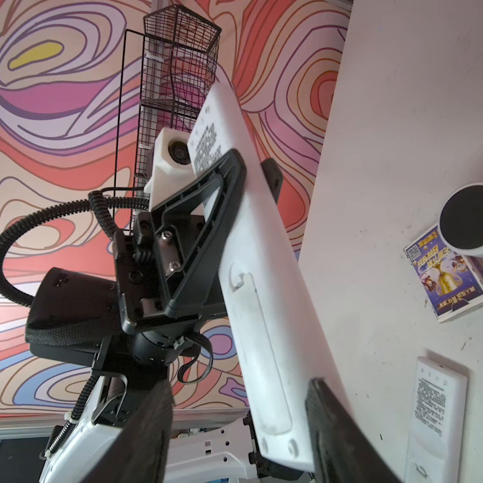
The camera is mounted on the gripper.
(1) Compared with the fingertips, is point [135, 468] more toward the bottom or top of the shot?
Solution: bottom
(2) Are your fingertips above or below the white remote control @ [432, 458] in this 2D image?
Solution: above
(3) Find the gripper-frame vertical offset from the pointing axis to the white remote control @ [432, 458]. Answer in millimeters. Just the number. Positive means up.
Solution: -228
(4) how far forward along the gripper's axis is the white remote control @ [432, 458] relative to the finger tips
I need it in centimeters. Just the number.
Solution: 9.2
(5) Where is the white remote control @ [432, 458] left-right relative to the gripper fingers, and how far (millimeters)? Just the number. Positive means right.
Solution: 204
